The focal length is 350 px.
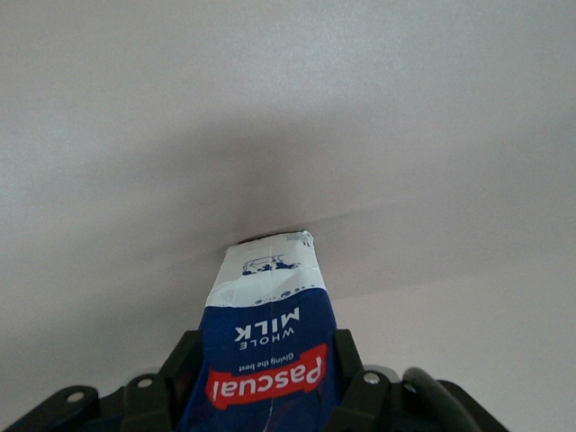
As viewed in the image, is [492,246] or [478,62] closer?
[478,62]

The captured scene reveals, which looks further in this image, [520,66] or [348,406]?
[520,66]

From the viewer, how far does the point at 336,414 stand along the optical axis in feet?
0.294

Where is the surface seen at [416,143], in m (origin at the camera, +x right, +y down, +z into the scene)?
(0.102, -0.060, 0.281)

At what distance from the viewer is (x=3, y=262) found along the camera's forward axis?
30.6 centimetres

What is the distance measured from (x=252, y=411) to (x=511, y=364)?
34.1 cm

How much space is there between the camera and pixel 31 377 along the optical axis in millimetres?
345

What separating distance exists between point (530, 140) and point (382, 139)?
12.2 cm

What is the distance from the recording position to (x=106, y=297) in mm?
319

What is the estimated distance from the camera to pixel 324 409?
12.1 cm

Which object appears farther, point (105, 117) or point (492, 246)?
point (492, 246)

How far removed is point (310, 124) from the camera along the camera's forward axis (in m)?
0.274

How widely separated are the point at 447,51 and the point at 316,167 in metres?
0.131

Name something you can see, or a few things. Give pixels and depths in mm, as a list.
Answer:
- carton (270, 307): 187 mm

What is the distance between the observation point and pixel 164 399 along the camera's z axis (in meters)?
0.104

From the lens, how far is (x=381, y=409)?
0.315 feet

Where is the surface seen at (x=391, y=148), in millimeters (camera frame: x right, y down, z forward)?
(82, -56, 281)

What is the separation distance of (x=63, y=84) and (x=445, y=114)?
0.970 ft
